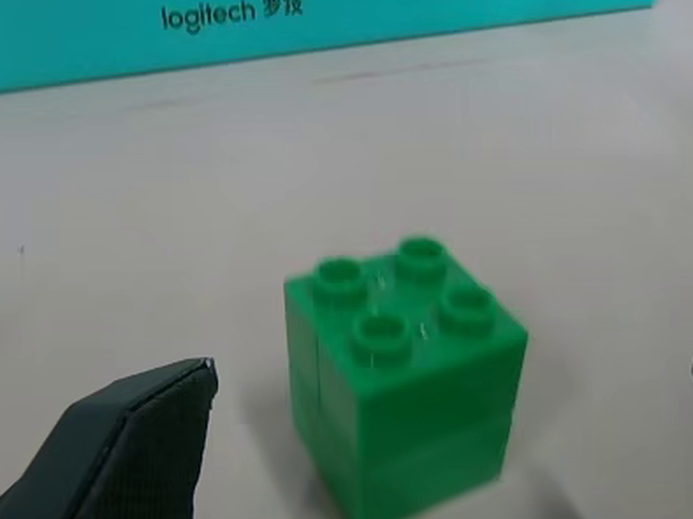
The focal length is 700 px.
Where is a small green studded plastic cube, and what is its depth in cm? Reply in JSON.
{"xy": [405, 380], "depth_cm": 10.2}
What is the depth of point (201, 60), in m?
0.286
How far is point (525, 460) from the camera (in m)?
0.132
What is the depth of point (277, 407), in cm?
13.9
